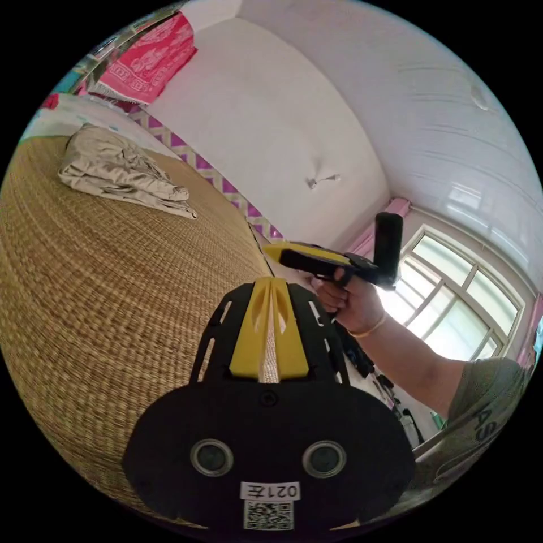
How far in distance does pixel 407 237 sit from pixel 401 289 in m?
1.217

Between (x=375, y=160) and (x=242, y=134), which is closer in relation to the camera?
(x=242, y=134)

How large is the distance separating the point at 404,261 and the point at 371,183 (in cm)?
190.9

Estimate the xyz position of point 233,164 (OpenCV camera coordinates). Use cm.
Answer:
(-62.9, -173.9, 207.9)

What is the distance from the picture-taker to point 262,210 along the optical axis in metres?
2.677

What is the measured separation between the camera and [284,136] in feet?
6.473

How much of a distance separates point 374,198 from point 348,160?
4.028 feet

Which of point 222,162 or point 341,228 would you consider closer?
point 222,162

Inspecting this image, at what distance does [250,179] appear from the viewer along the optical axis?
2304 mm

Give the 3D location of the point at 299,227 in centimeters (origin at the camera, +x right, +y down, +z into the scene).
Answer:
(51.8, -99.8, 308.9)

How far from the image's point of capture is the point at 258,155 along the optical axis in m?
2.092

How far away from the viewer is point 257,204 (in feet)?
8.502

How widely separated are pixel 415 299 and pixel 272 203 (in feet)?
10.922

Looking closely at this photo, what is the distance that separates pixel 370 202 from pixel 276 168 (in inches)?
95.84

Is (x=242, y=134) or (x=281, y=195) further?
(x=281, y=195)

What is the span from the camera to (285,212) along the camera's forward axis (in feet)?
9.282

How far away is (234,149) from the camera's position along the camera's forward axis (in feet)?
6.333

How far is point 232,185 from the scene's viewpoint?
7.468 ft

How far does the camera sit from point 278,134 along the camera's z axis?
194.0 centimetres

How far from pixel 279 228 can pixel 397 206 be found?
307.3 centimetres

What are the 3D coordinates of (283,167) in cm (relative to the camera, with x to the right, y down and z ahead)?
(15.8, -184.0, 231.1)
